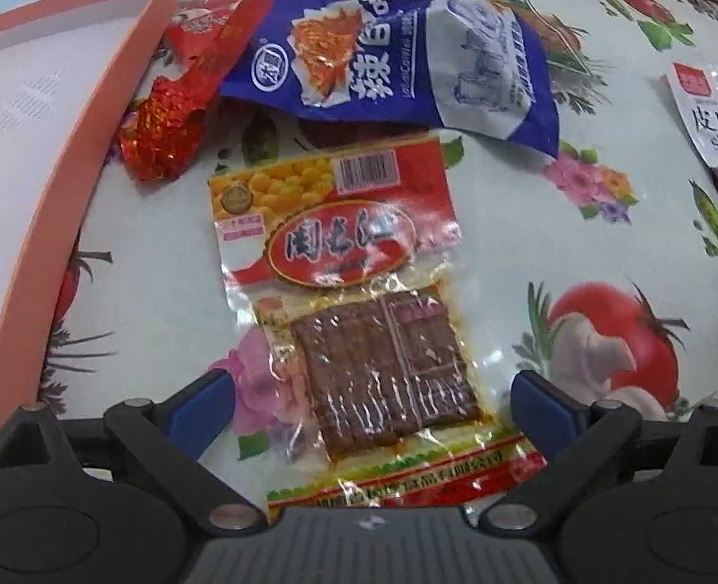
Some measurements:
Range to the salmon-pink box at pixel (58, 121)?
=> approx. 0.222 meters
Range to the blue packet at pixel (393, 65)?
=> approx. 0.214 meters
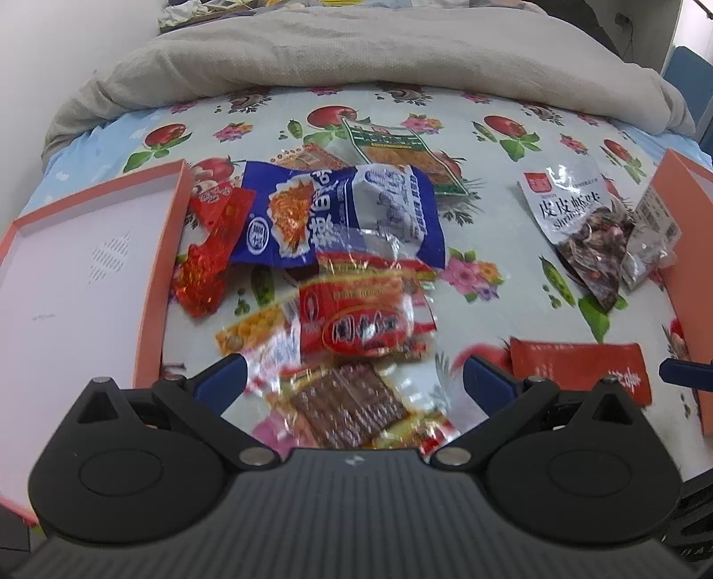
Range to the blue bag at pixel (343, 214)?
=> approx. 0.260 meters
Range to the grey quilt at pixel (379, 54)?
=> approx. 0.445 meters
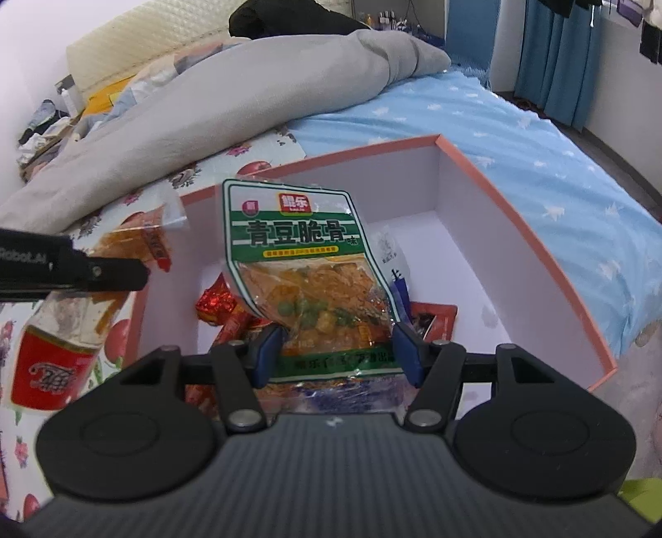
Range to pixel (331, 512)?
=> approx. 0.034 meters
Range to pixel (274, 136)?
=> approx. 0.597 meters
